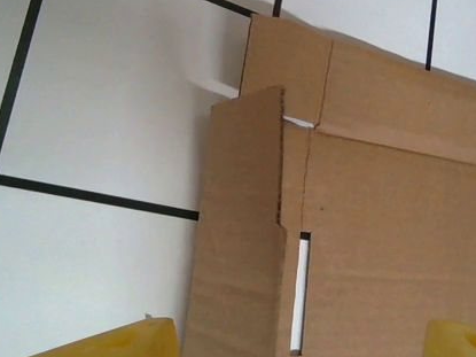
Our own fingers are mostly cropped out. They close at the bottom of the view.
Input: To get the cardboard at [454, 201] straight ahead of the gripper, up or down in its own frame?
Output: Down
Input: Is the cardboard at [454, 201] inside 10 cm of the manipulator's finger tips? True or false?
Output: False
